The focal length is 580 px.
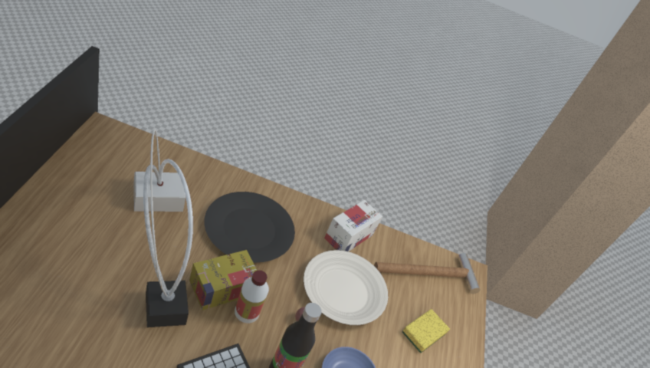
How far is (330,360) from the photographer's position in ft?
3.980

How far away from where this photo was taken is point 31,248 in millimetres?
1209

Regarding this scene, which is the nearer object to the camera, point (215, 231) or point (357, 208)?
point (215, 231)

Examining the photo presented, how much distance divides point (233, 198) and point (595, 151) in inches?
58.67

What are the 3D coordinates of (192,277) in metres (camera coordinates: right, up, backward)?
(-0.283, -0.201, -1.237)

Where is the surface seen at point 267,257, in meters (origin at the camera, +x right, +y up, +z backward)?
(-0.133, -0.173, -1.351)

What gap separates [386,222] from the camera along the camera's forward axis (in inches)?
115.93

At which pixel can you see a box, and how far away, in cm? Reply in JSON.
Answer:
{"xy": [221, 278], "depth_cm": 121.2}

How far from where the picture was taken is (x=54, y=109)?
4.327ft

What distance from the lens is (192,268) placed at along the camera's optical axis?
1.227 metres

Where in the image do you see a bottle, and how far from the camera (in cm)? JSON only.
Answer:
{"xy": [252, 297], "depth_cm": 116.7}

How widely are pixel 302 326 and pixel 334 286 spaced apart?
328 millimetres

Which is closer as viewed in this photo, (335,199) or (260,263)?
(260,263)

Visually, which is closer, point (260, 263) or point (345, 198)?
point (260, 263)

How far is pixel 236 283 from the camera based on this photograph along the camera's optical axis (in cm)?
121.5

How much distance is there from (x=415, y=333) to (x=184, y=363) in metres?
0.514

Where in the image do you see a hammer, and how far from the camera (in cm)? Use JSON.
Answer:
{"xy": [435, 271], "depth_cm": 146.3}

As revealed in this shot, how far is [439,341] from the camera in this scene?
1.342 m

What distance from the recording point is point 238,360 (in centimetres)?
114.7

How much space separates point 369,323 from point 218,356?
0.359 m
